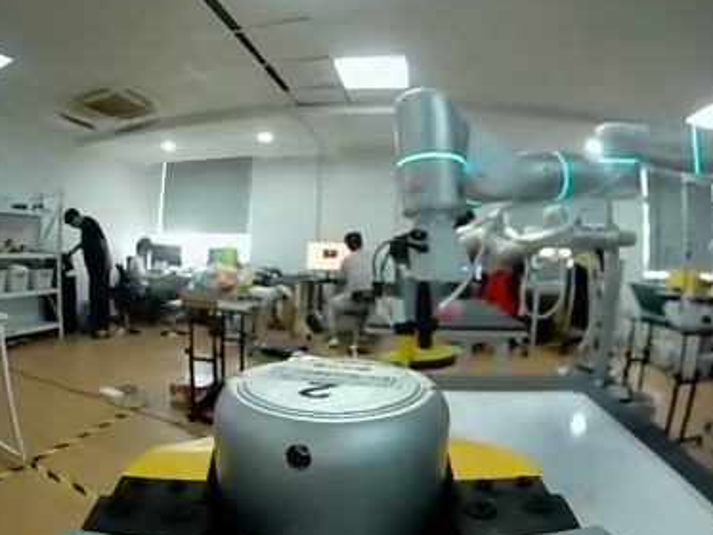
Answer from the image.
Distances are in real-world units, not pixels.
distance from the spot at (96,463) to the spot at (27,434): 0.56 m
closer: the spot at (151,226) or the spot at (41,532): the spot at (41,532)
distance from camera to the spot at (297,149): 5.03 m
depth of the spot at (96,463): 1.50 m
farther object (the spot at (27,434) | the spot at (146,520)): the spot at (27,434)
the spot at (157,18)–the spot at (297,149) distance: 2.98 m
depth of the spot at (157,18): 2.12 m
